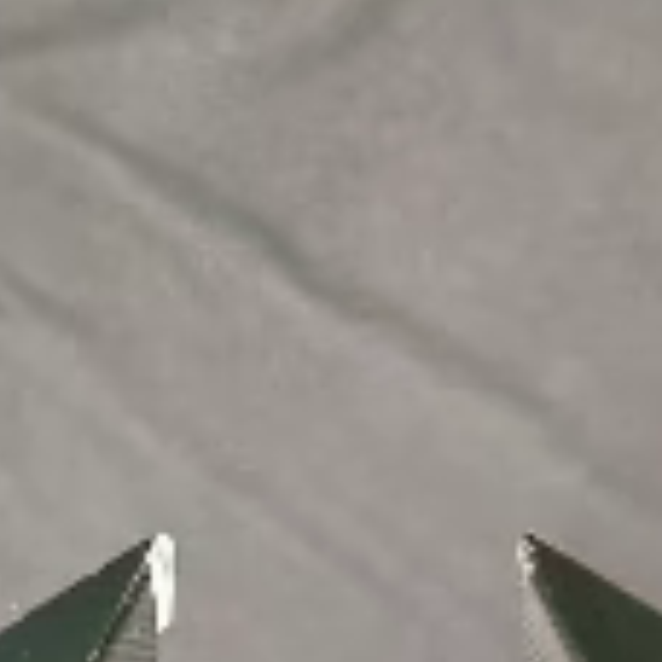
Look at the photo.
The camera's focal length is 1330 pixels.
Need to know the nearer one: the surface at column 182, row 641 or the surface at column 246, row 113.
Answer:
That's the surface at column 246, row 113.
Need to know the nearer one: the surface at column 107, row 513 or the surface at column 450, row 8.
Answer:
That's the surface at column 450, row 8.
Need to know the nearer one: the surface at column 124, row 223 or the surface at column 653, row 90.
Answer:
That's the surface at column 653, row 90.
